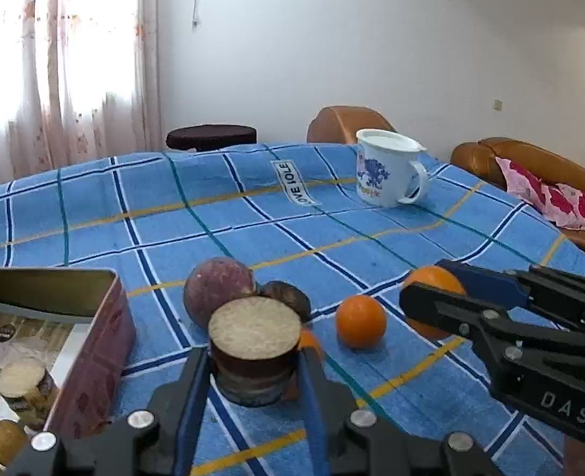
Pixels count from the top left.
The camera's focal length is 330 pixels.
**which is deeper the point at x=460, y=373 or the point at x=448, y=66**
the point at x=448, y=66

**how far away is the point at x=340, y=85 from the camera in this shot
Give it in centimeters. Roughly is fine.**
233cm

**Distance from camera: which is greater, the point at x=47, y=28 or the point at x=4, y=207?**
the point at x=47, y=28

**Give the depth of the point at x=475, y=304 relative to the camera. Give it in centimeters. Roughly is fine.**
12cm

**Depth reading at the point at x=505, y=455? Give it in centimeters. Roughly is fine.**
13cm

